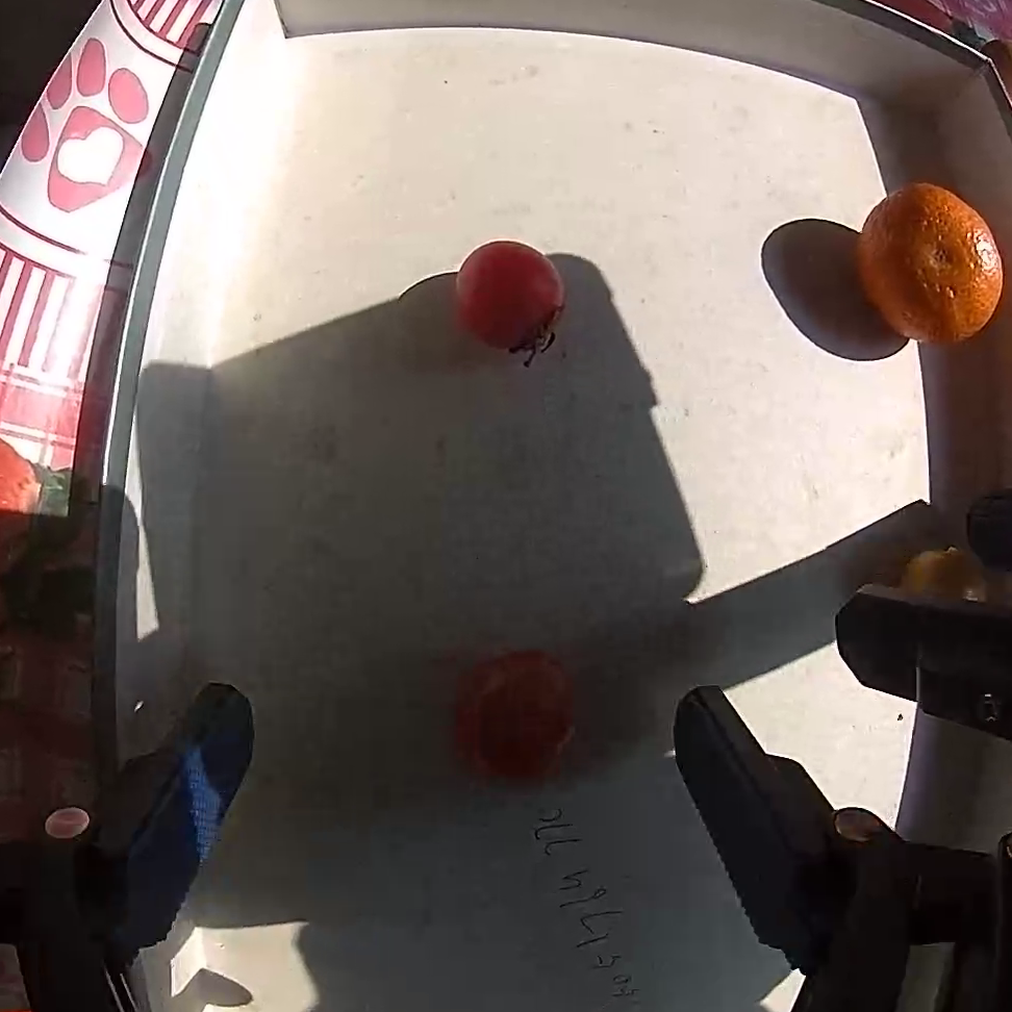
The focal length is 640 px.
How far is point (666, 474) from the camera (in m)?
0.131
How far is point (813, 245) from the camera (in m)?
0.133
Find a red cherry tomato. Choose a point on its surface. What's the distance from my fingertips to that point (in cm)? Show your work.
Where the fingertips would meet: pixel (460, 687), depth: about 13.1 cm
Red cherry tomato: pixel (510, 296), depth: about 11.6 cm
Forward = object depth - fingertip depth = 11.6 - 13.1 = -1.5 cm
Right of the fingertips: about 1.0 cm
Down from the fingertips: about -7.7 cm
Distance = sqrt(forward^2 + right^2 + down^2) = sqrt((-1.5)^2 + 1.0^2 + (-7.7)^2) = 7.9 cm
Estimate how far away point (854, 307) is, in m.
0.131
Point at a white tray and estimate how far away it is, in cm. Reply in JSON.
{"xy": [360, 502], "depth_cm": 13.4}
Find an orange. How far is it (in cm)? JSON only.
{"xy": [927, 258], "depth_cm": 10.4}
